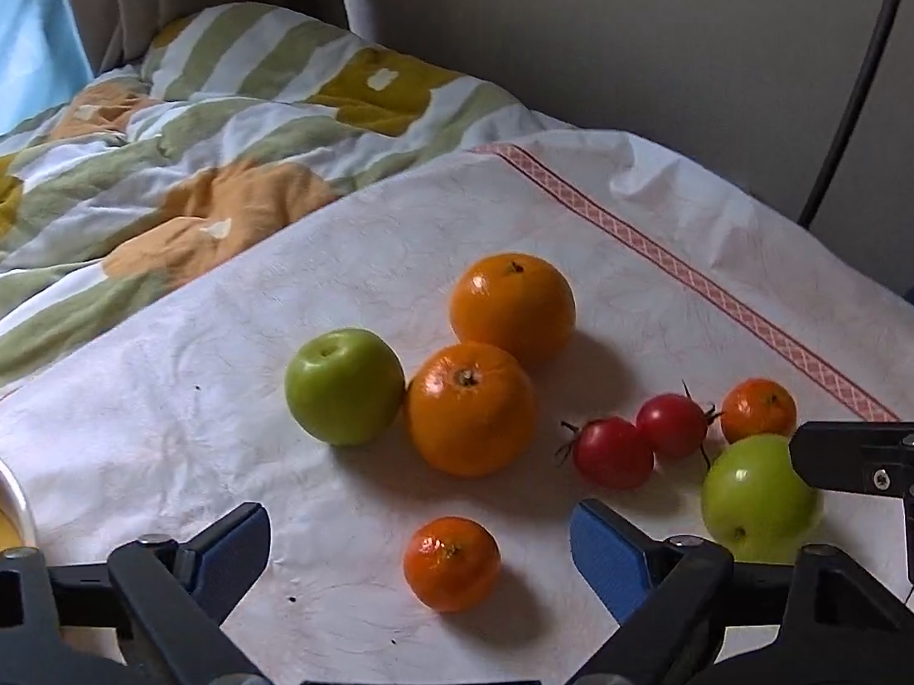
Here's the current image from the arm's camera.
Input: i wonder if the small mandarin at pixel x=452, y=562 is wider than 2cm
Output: Yes
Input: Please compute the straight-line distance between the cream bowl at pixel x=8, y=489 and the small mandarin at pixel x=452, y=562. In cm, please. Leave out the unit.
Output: 20.7
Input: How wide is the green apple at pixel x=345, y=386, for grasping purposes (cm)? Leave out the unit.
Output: 5.2
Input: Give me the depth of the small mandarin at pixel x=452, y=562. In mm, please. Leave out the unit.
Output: 219
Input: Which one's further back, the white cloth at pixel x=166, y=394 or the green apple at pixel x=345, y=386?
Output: white cloth
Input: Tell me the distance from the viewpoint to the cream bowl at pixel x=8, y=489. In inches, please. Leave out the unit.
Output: 9.5
